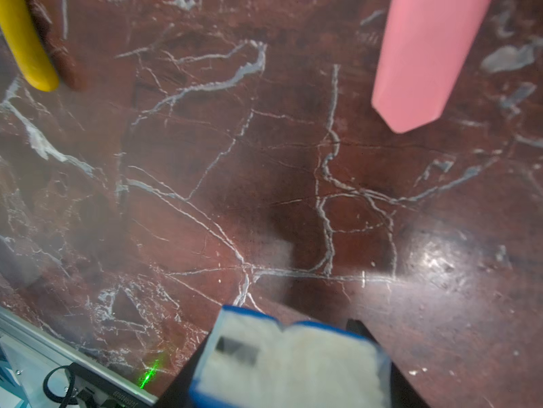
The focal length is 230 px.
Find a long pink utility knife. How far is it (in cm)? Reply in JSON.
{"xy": [432, 29], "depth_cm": 7.1}
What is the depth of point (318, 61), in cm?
9.2
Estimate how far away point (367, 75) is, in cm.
8.8
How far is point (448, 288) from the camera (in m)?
0.104
